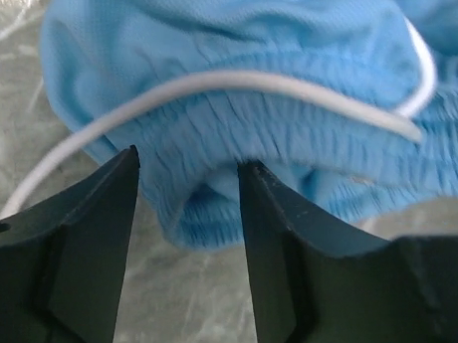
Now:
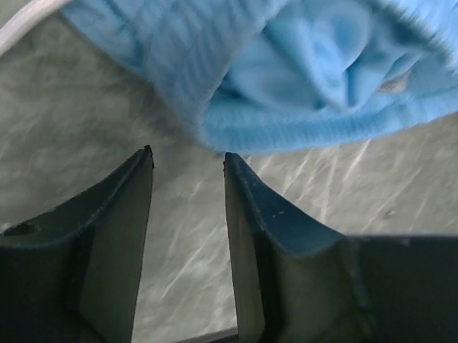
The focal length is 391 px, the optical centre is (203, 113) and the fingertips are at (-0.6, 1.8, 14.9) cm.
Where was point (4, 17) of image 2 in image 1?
[39, 151]
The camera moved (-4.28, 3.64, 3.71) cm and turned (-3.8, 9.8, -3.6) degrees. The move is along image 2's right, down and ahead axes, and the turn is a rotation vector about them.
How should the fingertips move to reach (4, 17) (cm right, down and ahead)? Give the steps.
In image 1: (39, 151)
Lens distortion: small
Corrected for the turn = (39, 151) rotated by (3.8, -9.8, 3.6) degrees = (-47, 114)
Disparity in y = 114 - 17 = 97 px
Pixels from centre = 114 - 113 = 1 px
Depth = (focal length · move down - pixels from centre · move ahead) / disparity = (391 · 3.64 - 1 · 3.71) / 97 = (1423.24 - 3.71) / 97 = 1419.53 / 97 = 14.6 cm
Right of the camera = (x - centre x) · depth / focal length = (4 - 203) · 14.6 / 391 = -7.4 cm
Down from the camera = (y - centre y) · depth / focal length = (17 - 113) · 14.6 / 391 = -3.6 cm
From the fingertips = (right, down, depth) - fingertips = (-7.4, -3.6, 14.6) - (-0.6, 1.8, 14.9) = (-6.8, -5.4, -0.3) cm
Between the fingers? no
